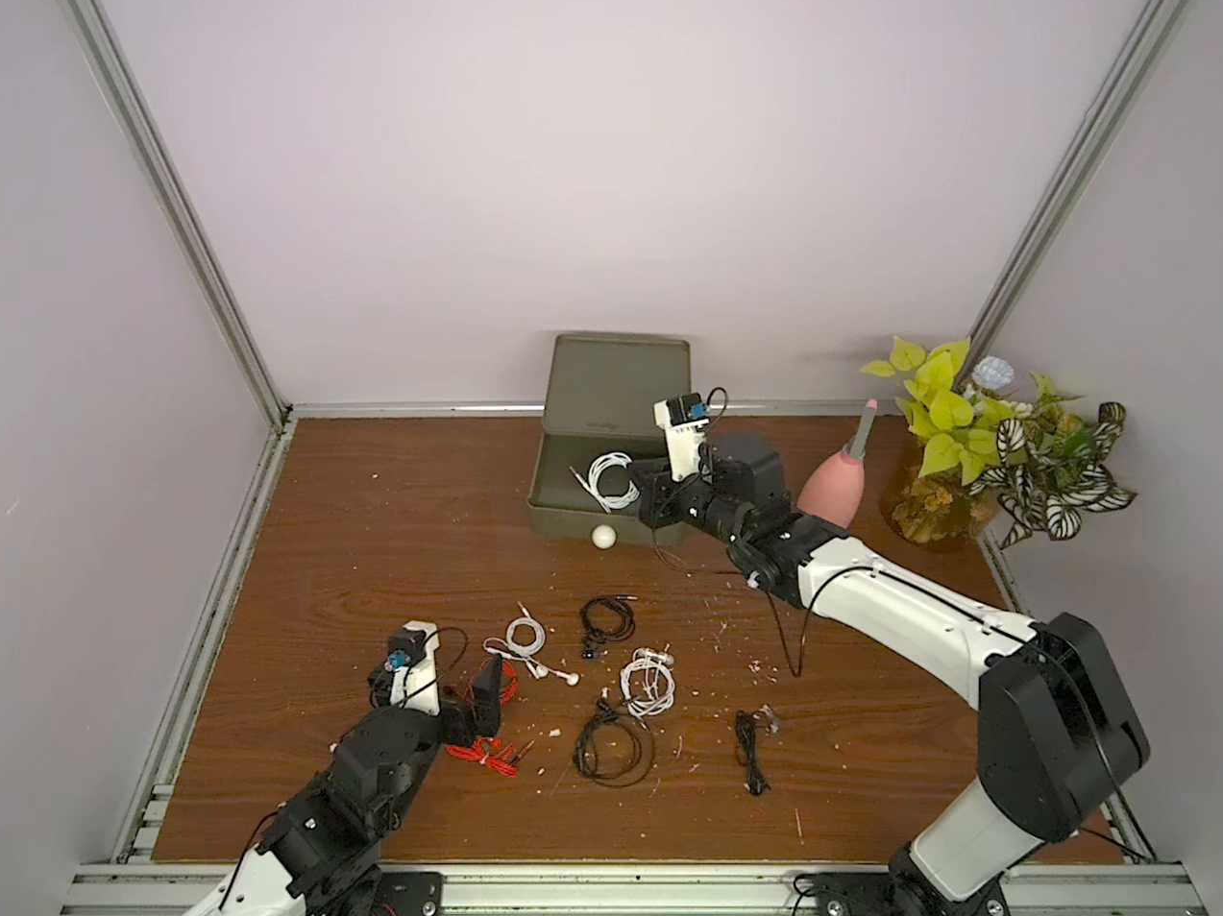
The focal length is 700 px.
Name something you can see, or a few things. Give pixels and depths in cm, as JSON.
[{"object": "potted green plant", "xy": [945, 491], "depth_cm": 96.2}]
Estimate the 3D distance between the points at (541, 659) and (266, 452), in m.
0.663
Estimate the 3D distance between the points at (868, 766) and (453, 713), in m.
0.505
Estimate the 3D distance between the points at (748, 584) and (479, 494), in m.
0.572
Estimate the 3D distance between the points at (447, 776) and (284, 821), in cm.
26.4
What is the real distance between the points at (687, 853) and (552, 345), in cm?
68.1
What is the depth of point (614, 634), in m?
0.965
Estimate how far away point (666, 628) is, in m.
0.981
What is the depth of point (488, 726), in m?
0.742
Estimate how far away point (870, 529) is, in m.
1.073
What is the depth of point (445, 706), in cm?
71.4
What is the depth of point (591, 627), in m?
0.958
